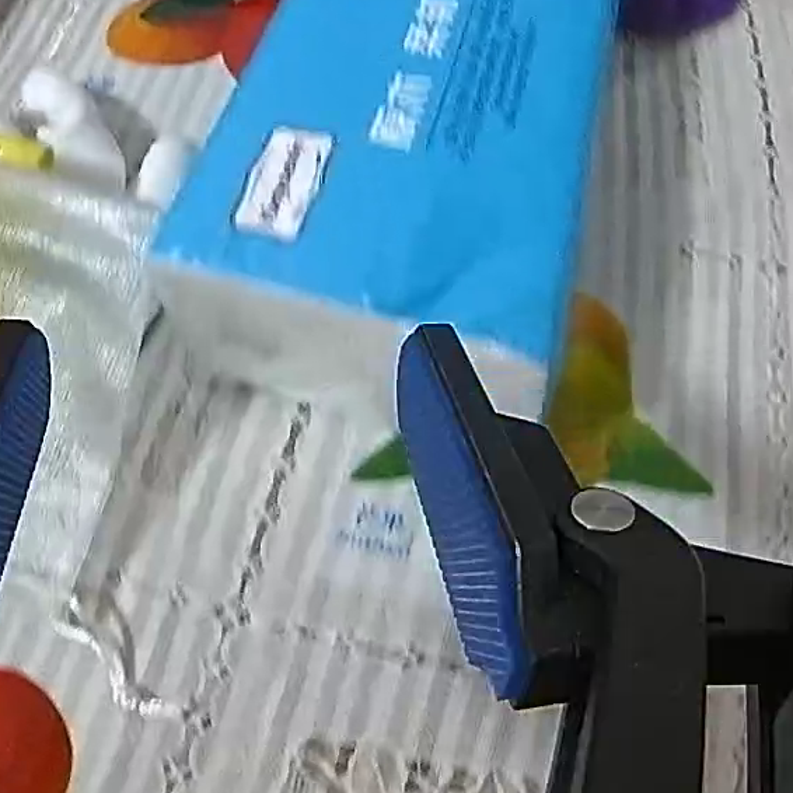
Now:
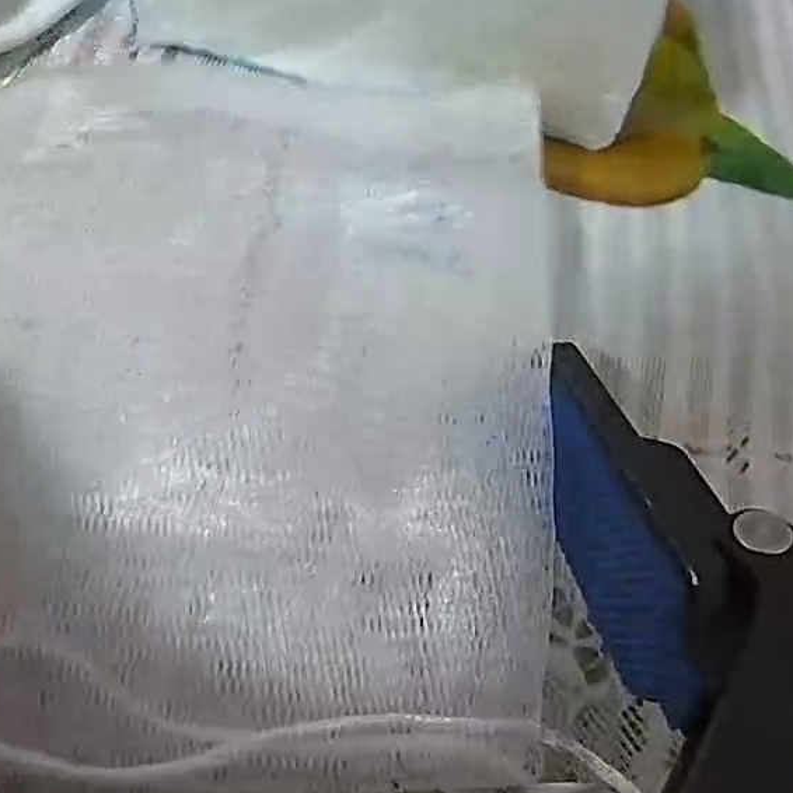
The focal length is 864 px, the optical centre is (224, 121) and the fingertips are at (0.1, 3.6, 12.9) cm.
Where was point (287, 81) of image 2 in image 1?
[295, 412]
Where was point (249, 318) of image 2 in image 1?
[253, 581]
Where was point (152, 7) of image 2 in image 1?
[195, 350]
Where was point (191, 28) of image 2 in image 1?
[227, 367]
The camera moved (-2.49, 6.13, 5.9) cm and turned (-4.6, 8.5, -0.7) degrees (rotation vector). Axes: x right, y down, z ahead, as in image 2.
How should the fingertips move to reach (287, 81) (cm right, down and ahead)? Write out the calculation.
In image 1: (295, 412)
Lens distortion: small
Corrected for the turn = (295, 412) rotated by (4.6, -8.5, 0.7) degrees = (163, 336)
Shift in y = 336 - 81 = 255 px
Pixels from centre = 336 - 121 = 215 px
Depth = (focal length * move down - pixels from centre * move ahead) / shift = (864 * 6.13 - 215 * 5.9) / 255 = (5296.32 - 1268.5) / 255 = 4027.82 / 255 = 15.8 cm
Right of the camera = (x - centre x) * depth / focal length = (287 - 224) * 15.8 / 864 = 1.2 cm
Down from the camera = (y - centre y) * depth / focal length = (81 - 121) * 15.8 / 864 = -0.7 cm
Offset = (right, down, depth) - fingertips = (1.2, -0.7, 15.8) - (0.1, 3.6, 12.9) = (1.1, -4.3, 2.9) cm
Is that point where the fingertips would close? no
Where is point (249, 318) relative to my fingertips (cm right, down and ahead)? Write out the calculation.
In image 1: (253, 581)
Lens distortion: too large to triangulate
Estimated depth: about 12.4 cm
Right of the camera = (x - centre x) * depth / focal length = (249 - 224) * 12.4 / 864 = 0.4 cm
Down from the camera = (y - centre y) * depth / focal length = (318 - 121) * 12.4 / 864 = 2.8 cm
Offset = (right, down, depth) - fingertips = (0.4, 2.8, 12.4) - (0.1, 3.6, 12.9) = (0.3, -0.8, -0.5) cm
Is that point where the fingertips would close? yes
